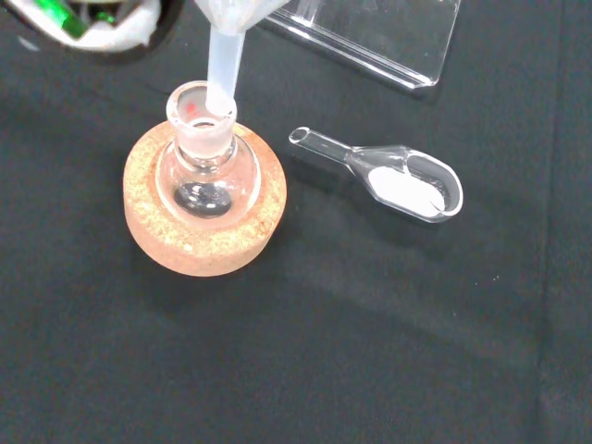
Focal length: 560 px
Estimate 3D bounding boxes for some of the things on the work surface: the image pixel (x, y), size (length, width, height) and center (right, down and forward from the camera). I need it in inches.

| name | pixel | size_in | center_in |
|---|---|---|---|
| glass weighing funnel | [413, 182] | [4.1, 1.2, 1.0] | [1.8, -1.1, 12.7] |

